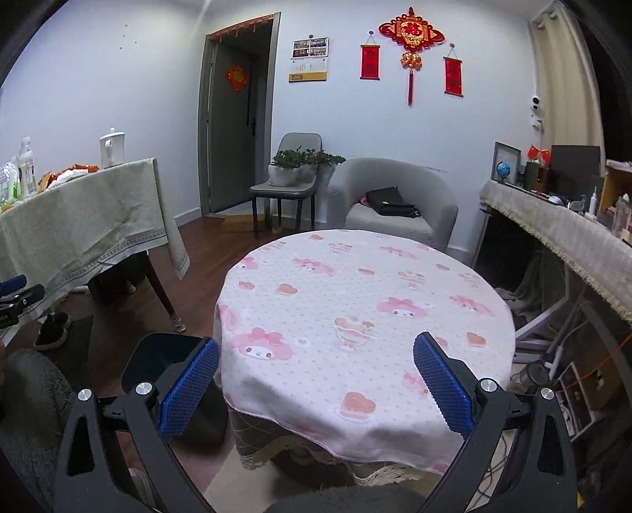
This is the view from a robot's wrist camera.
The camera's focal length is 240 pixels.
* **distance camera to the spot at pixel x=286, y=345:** 260 millimeters
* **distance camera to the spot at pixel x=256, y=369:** 227 millimeters
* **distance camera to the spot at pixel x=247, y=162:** 2778 millimeters
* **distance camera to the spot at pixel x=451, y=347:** 256 millimeters
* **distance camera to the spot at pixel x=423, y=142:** 1458 millimeters
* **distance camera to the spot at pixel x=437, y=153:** 1454 millimeters
